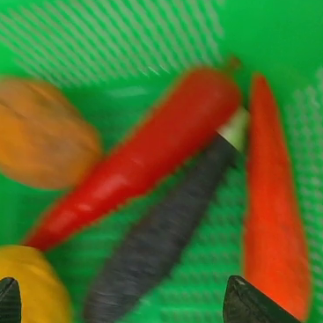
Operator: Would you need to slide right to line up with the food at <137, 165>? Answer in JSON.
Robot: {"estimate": true}
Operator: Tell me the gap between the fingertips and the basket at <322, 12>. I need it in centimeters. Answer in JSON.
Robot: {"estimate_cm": 15.3}
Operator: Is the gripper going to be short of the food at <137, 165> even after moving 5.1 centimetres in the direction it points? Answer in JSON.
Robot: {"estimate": true}
